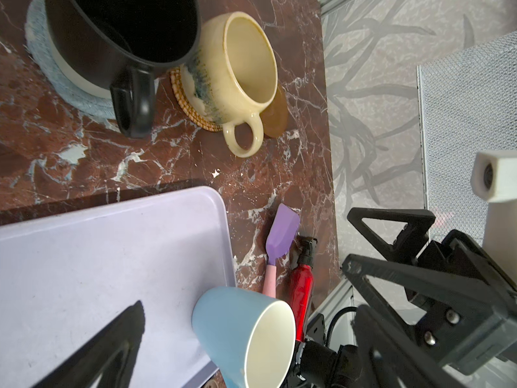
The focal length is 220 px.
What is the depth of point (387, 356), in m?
0.073
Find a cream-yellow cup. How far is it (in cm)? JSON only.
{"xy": [228, 77], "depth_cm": 20.5}
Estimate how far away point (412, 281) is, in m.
0.142
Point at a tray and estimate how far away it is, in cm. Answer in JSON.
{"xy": [36, 280], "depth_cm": 17.1}
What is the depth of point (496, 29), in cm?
42.9
